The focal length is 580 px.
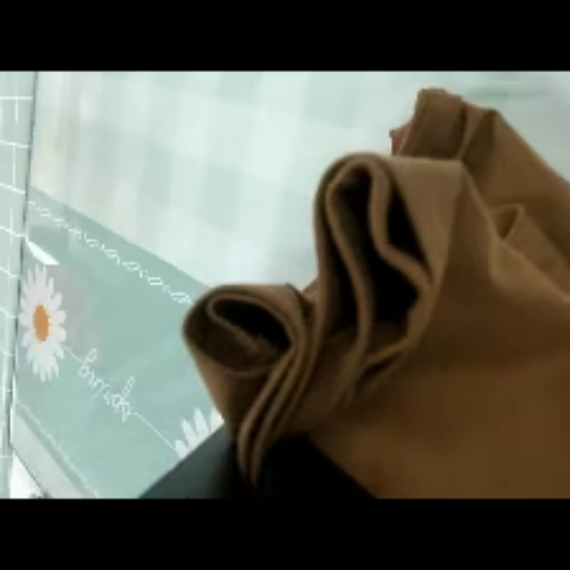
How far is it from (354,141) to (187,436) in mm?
250

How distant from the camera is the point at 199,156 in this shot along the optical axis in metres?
0.41

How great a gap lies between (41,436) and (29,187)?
282 millimetres

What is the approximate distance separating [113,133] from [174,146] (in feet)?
0.31

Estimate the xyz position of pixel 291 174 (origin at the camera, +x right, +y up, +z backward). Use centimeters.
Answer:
(2.6, 8.3, -34.0)

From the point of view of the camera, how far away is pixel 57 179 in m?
0.58

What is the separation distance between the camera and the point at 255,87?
0.36m

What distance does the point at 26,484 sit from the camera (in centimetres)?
72.1

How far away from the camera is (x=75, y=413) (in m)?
0.60

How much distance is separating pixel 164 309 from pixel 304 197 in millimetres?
166

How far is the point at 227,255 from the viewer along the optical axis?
38.9 centimetres

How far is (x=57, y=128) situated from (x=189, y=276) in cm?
26.1

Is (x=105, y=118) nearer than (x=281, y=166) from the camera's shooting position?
No

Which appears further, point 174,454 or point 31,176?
point 31,176

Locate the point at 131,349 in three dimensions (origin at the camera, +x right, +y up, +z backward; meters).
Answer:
(-0.099, -0.028, -0.497)

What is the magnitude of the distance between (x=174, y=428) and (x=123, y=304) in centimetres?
11.9

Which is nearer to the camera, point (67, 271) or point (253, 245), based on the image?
point (253, 245)

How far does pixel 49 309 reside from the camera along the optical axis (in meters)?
0.62

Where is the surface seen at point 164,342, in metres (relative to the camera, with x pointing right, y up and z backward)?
(-0.065, -0.020, -0.456)

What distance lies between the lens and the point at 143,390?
486 millimetres

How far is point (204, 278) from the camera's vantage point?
411mm
